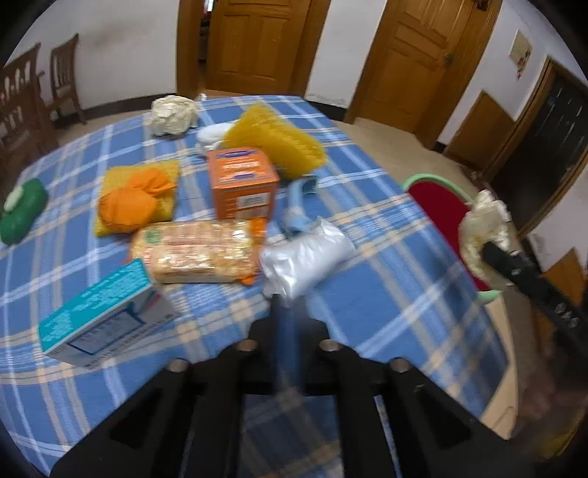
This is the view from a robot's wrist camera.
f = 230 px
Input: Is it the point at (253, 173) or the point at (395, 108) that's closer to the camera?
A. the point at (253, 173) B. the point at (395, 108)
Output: A
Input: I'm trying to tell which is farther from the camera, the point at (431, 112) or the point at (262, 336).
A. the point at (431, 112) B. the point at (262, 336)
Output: A
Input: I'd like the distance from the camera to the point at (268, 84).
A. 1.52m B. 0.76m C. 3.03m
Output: A
